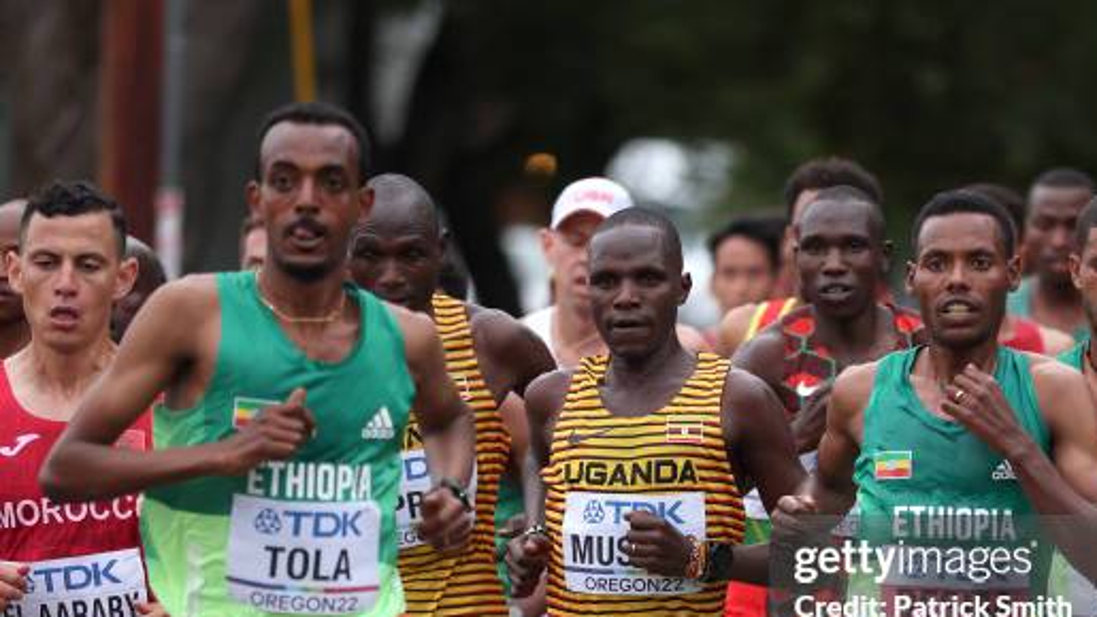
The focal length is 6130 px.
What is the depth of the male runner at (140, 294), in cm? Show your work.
Opposite edges: (139, 239), (119, 341)
True span ≈ 35.5 cm
Span in pixels = √((139 − 119)² + (341 − 239)²) = 104 px
Depth = focal length × true span / span in pixels = 6130 × 35.5 / 104 = 2092.5 cm
